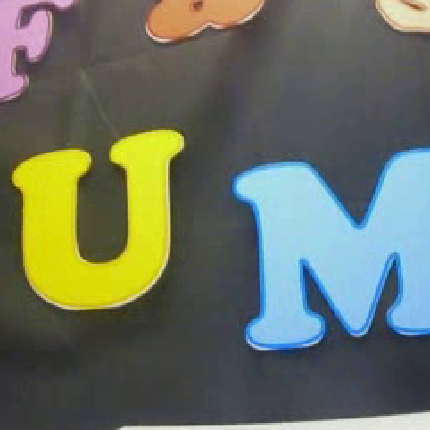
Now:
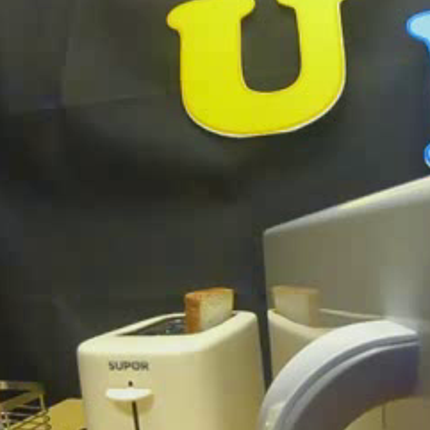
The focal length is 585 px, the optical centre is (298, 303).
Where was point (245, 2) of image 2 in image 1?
[81, 160]
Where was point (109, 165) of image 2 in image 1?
out of view
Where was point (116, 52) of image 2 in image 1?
out of view
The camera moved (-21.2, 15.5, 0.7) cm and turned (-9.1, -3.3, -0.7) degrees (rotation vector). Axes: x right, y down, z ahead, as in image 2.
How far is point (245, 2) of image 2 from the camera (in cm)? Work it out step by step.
Match in image 1: (81, 160)
Lens distortion: too large to triangulate
Depth ~ 86.4 cm
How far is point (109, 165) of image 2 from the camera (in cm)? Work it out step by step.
Match in image 1: out of view, so can't triangulate
Depth ~ 90.2 cm
